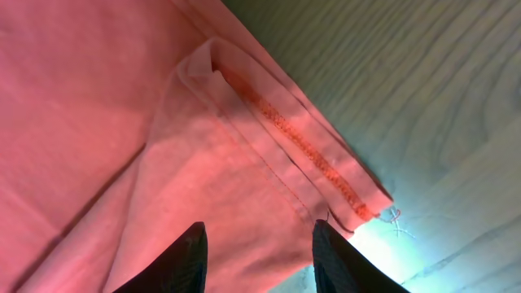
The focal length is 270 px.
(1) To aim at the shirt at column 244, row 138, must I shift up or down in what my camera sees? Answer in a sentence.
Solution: To point right at the shirt at column 244, row 138, the image-frame shift for the gripper is up.
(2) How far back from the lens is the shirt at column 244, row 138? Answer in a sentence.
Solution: The estimated depth of the shirt at column 244, row 138 from the camera is 15.4 cm.
